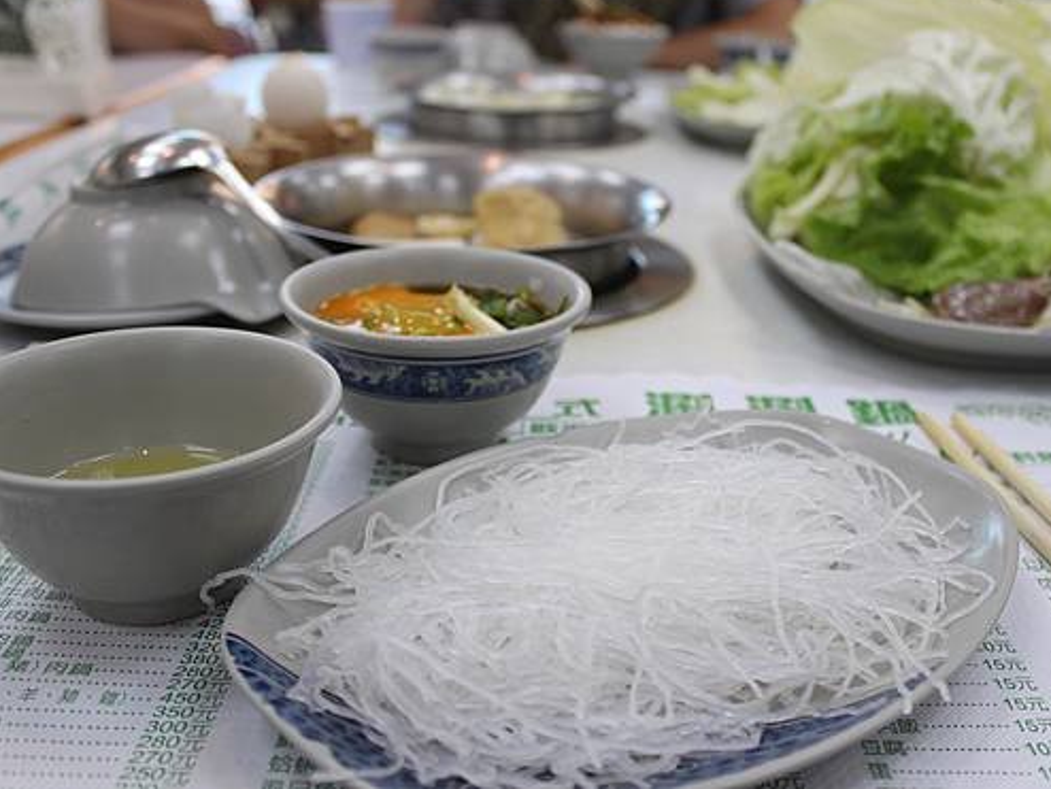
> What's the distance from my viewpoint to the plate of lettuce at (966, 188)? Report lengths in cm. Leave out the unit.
75.8
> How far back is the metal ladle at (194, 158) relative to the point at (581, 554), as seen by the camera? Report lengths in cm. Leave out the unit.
16.8
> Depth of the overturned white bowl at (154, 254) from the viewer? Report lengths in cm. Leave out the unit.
66.8
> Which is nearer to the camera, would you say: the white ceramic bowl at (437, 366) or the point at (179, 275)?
white ceramic bowl at (437, 366)
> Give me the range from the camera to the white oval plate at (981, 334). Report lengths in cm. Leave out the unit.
67.8
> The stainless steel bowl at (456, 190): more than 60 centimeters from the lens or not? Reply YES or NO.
YES.
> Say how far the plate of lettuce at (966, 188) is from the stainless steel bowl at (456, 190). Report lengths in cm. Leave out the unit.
29.4
